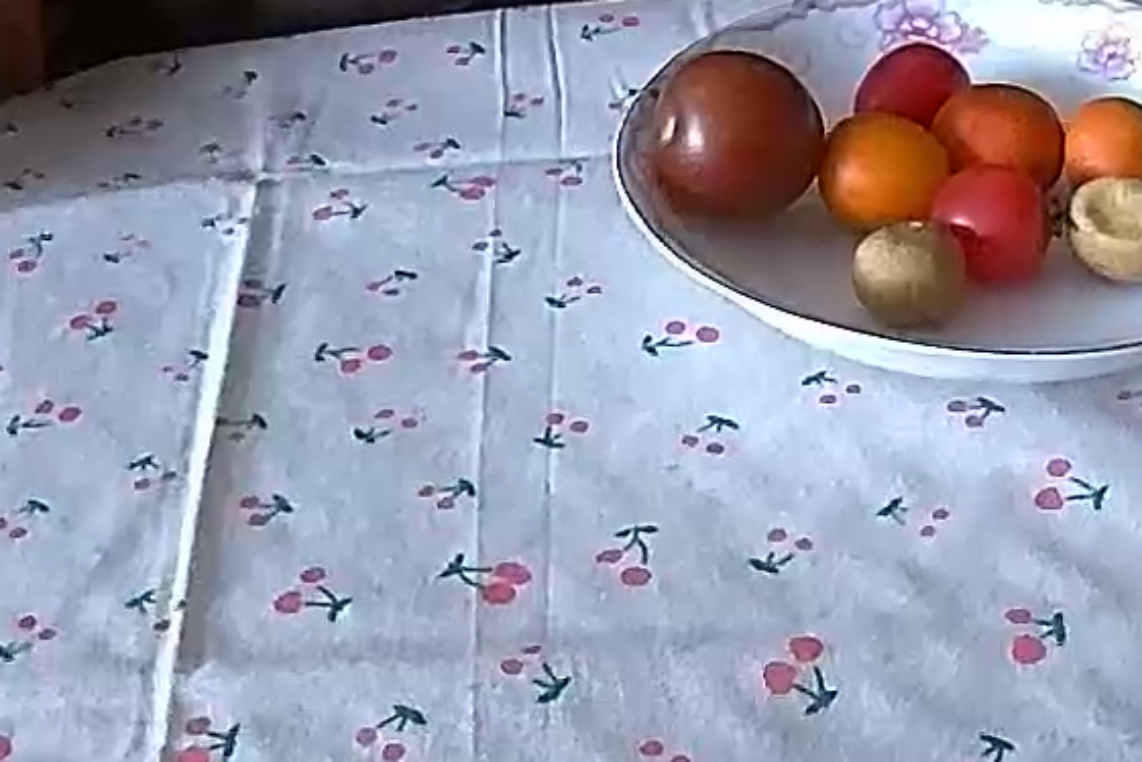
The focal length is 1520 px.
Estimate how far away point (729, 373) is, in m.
0.35
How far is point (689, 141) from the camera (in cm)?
35.6
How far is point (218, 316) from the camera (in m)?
0.38
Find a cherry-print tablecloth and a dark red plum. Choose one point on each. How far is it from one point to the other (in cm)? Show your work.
Cherry-print tablecloth: at (707, 659), depth ≈ 28.9 cm
Dark red plum: at (741, 133), depth ≈ 35.5 cm
Gap in the image plane ≈ 11.9 cm
Depth gap = 35.5 - 28.9 = 6.6 cm
Distance = √(gap in the image plane² + depth gap²) = √(11.9² + 6.6²) = 13.6 cm
